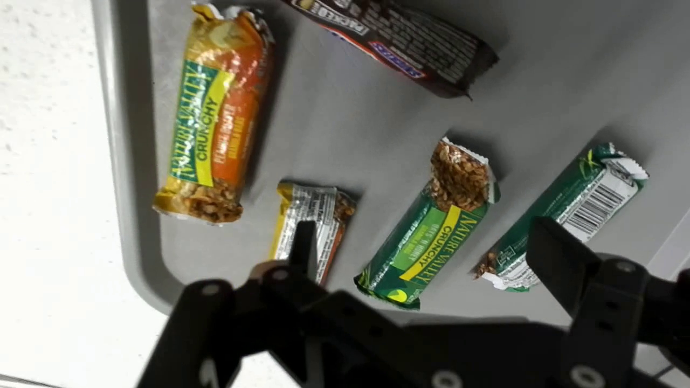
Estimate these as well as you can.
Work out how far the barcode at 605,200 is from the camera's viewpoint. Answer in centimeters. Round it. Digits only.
25
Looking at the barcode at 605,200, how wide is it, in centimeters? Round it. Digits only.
3
